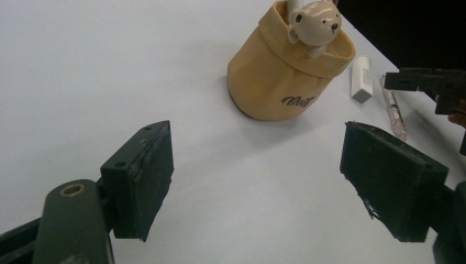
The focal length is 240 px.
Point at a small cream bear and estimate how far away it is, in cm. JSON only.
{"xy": [314, 25], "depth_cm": 13.9}
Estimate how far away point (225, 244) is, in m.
0.139
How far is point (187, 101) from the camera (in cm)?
19.3
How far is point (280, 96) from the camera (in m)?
0.185
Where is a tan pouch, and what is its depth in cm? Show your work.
Position in the image: (278, 79)
Edge pixels: (248, 39), (322, 92)
Apparent size = √((322 − 248)² + (92 − 39)²) = 91 px
Actual size ≈ 7.3 cm
Distance = focal length × actual size / apparent size = 240 × 7.3 / 91 = 19.3 cm
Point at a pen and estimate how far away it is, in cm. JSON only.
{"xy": [397, 123], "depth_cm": 31.2}
